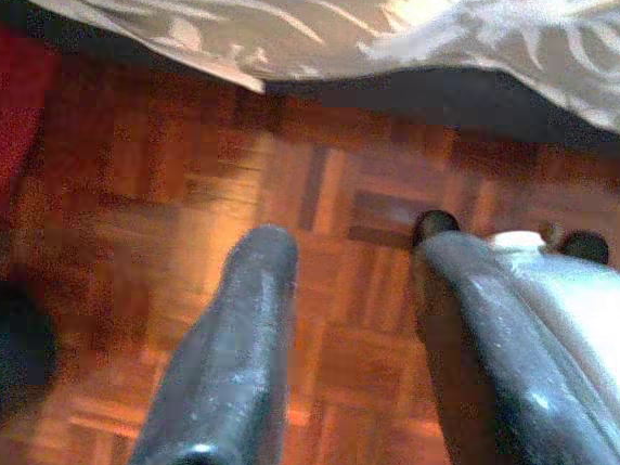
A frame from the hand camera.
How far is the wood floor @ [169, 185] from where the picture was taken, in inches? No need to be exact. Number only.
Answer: 26
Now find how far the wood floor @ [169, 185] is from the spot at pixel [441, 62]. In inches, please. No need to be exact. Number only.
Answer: 18
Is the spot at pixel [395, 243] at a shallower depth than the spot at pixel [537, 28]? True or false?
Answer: false
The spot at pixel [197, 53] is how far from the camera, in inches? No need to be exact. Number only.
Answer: 14
